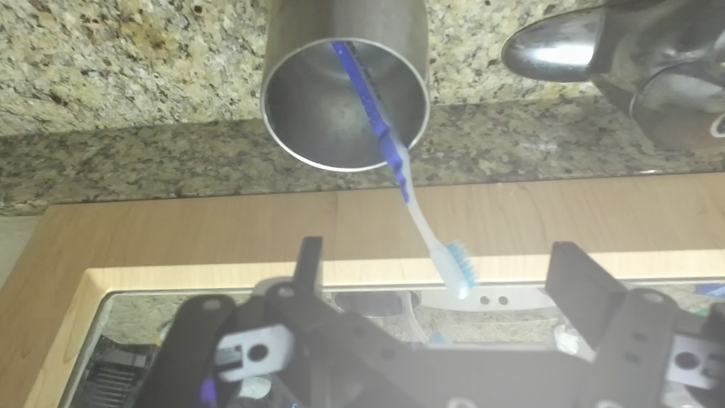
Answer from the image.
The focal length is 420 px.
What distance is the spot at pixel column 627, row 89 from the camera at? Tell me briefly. Roughly 9.6 in.
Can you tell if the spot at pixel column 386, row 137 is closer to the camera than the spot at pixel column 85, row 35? yes
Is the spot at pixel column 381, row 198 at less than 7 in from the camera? no
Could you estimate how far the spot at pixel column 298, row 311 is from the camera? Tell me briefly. The camera is 4.2 in from the spot at pixel column 298, row 311.
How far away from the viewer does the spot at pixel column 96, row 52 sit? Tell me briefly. Around 12.0 in.
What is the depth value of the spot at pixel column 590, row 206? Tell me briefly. The depth is 10.0 in.
